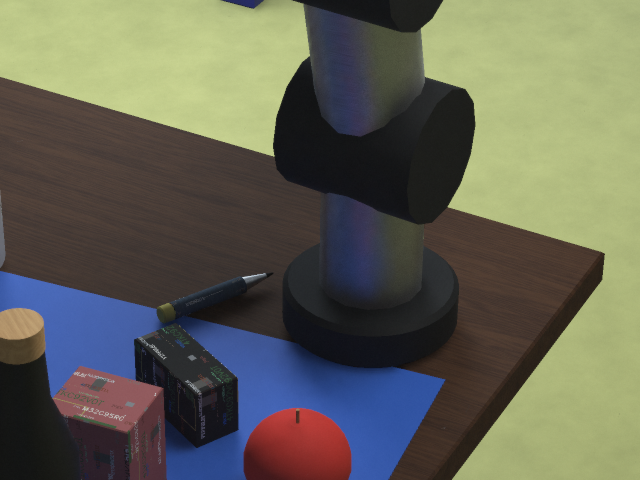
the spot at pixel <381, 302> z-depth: 1.57 m
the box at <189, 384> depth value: 1.47 m
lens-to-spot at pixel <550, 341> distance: 1.63 m
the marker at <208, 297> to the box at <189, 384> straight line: 0.16 m
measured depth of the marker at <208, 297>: 1.62 m
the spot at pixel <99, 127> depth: 1.85 m
